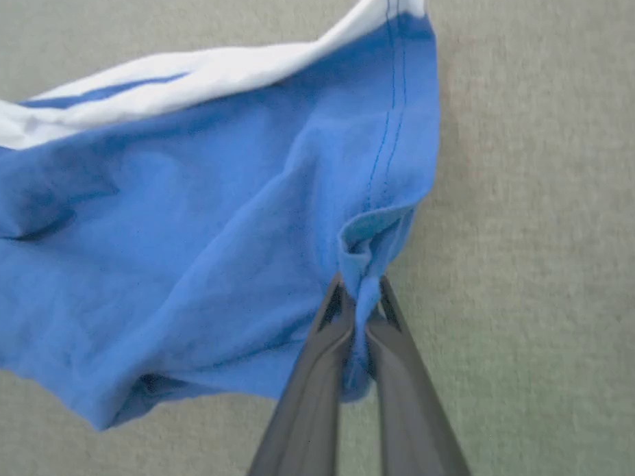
Question: In this image, which is closer: the surface at (529, 261) or the surface at (15, 225)? Reply in plain English.
Answer: Between the surface at (529, 261) and the surface at (15, 225), the one closer to the camera is the surface at (529, 261).

Question: What's the distance to the surface at (51, 81) from the camera position? Reply in plain English.
Answer: The surface at (51, 81) lies at roughly 0.221 meters from the camera.

Question: In this picture, how far from the camera is the surface at (584, 263)? Reply in plain English.
Answer: From where the picture was taken, the surface at (584, 263) is about 0.108 meters away.

Question: The surface at (569, 359) further away than the surface at (205, 32)?
Answer: No.

Question: How far does the camera sit from the surface at (551, 141)? Reply in plain English.
Answer: By my estimate, the surface at (551, 141) is 0.122 meters from the camera.

